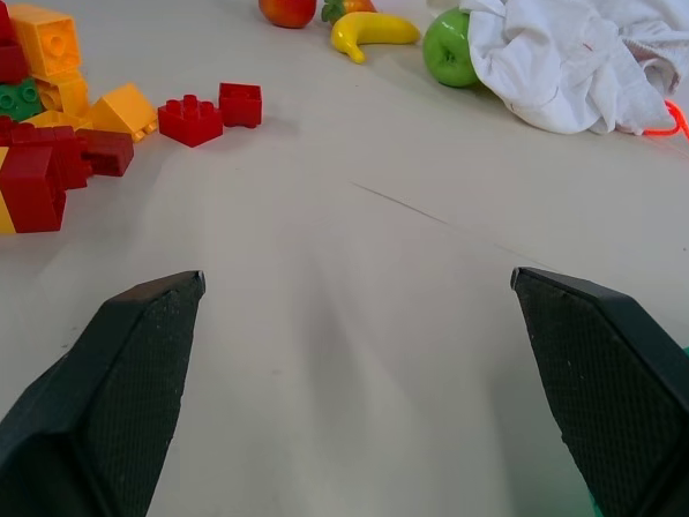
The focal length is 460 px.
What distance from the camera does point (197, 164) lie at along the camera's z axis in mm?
284

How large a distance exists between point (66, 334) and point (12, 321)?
0.077ft

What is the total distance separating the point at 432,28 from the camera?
1.567 feet

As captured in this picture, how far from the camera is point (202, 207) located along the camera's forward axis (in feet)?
0.825

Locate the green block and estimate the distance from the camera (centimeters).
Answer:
(10, 99), 23.5 centimeters

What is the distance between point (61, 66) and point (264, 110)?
0.147 meters

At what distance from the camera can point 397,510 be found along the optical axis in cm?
14.4

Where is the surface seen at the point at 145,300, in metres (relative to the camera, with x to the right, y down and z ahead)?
(-0.033, 0.007, 0.075)

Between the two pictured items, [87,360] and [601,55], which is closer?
[87,360]

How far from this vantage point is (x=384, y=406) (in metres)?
0.174

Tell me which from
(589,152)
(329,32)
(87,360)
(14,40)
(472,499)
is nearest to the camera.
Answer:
(87,360)

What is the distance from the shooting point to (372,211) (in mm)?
280

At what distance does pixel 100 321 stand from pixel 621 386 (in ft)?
0.258

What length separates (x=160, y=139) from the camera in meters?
0.300

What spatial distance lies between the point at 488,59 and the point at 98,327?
457 millimetres

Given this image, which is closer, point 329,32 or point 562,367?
point 562,367

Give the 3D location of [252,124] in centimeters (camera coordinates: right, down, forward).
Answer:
(-6.7, -9.7, 32.8)

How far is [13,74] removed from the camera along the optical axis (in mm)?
233
